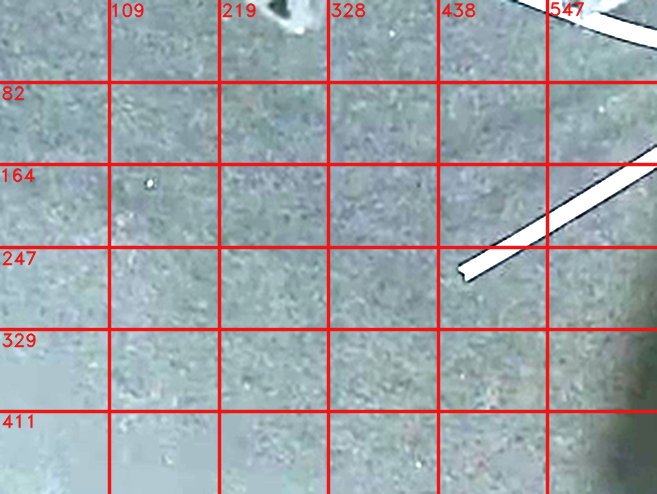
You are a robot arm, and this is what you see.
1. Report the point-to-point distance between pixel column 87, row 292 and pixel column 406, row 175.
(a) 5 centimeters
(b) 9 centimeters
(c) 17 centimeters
b
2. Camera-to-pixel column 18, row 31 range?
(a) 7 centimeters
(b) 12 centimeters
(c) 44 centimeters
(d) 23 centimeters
d
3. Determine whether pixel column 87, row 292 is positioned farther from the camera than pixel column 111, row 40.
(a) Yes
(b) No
a
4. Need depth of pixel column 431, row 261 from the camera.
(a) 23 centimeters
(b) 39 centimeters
a
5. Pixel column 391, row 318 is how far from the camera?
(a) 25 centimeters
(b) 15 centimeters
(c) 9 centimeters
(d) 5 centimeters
a
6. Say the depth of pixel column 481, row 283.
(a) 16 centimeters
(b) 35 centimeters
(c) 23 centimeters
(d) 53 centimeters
c
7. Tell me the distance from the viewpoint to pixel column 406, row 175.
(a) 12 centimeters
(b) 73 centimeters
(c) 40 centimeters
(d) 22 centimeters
d
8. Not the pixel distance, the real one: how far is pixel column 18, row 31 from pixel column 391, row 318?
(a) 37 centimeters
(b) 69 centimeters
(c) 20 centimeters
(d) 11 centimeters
d
